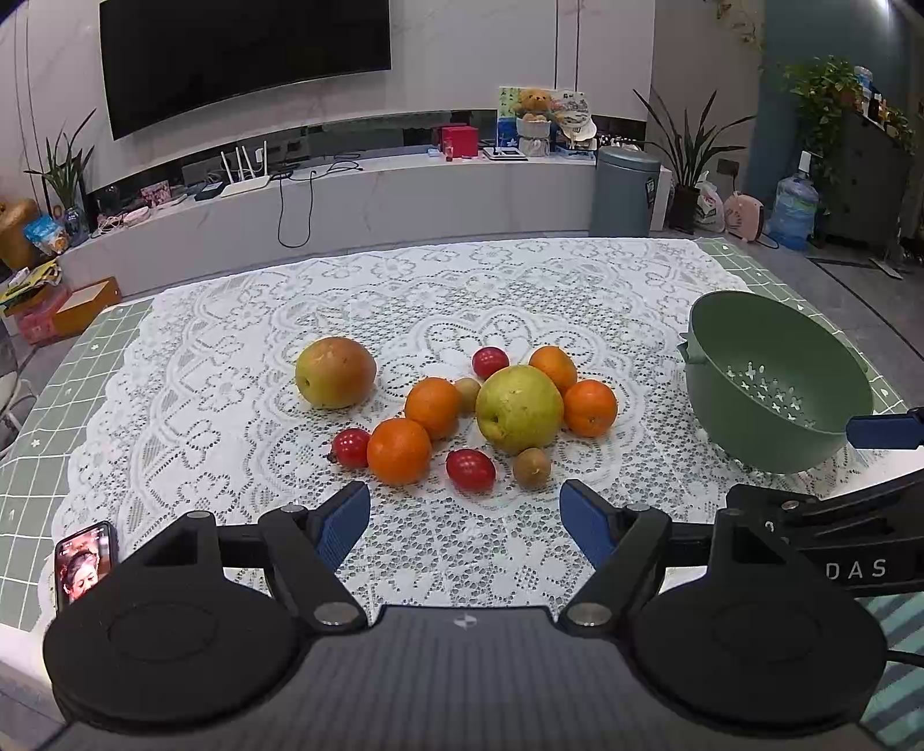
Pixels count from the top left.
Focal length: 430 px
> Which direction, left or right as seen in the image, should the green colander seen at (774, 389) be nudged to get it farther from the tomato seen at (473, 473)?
right
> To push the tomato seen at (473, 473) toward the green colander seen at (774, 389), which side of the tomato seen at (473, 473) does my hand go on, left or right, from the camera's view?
left
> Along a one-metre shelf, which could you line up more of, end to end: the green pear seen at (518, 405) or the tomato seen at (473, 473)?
the tomato
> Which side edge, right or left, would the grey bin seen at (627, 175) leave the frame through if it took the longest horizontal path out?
left
